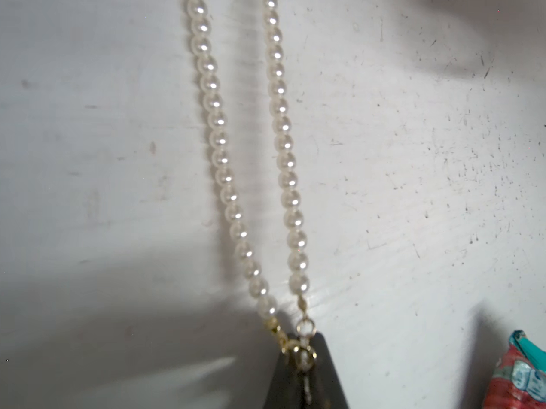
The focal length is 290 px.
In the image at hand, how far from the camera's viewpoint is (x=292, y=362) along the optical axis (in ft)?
0.272

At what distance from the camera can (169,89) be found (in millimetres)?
82

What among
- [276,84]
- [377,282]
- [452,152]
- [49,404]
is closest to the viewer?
[49,404]

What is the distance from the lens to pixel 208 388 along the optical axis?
0.292 feet

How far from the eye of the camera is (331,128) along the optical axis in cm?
10.7

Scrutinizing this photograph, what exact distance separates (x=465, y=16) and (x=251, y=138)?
161 mm

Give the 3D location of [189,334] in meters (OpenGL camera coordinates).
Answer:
(-0.023, -0.034, -0.086)

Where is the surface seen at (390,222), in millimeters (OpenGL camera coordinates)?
(51, -7, -122)

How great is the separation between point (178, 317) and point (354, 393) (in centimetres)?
7.5

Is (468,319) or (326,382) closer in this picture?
(326,382)

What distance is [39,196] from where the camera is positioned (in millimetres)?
70

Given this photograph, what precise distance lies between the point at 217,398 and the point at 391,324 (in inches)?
2.92

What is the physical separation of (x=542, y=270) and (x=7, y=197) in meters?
0.290

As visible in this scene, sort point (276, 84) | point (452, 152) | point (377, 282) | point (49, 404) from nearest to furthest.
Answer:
point (49, 404)
point (276, 84)
point (377, 282)
point (452, 152)

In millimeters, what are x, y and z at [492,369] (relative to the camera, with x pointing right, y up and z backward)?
(127, -89, -161)

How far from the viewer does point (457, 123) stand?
0.487ft

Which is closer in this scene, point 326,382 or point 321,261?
point 326,382

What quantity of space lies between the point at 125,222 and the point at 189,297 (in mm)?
26

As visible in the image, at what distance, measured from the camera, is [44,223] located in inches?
2.79

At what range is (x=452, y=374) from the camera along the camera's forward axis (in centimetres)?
14.3

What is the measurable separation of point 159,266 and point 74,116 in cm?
4.0

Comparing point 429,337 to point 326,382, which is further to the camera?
point 429,337

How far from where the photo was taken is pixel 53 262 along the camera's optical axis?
72 mm
